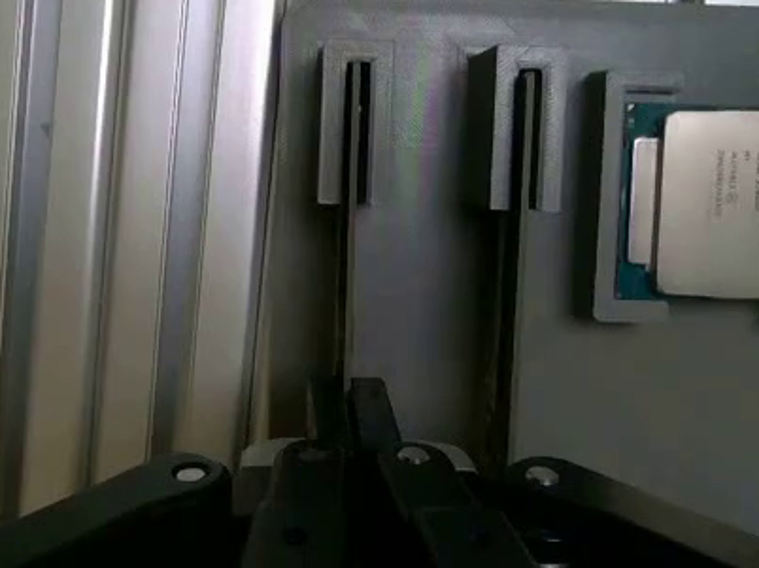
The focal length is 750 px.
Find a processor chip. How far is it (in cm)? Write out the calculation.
Pixel: (731, 208)
Edges: (736, 298), (746, 109)
Apparent size = √((746 - 736)² + (298 - 109)²) = 189 px
Real size ≈ 4.3 cm
Distance from the camera = focal length × real size / apparent size = 750 × 4.3 / 189 = 17.1 cm
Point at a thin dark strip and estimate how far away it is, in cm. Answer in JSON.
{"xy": [342, 295], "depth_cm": 17.4}
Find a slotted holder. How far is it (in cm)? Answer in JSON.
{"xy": [354, 127], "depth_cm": 16.3}
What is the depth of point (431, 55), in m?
0.18
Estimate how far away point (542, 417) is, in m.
0.18
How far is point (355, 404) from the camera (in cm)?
13.6
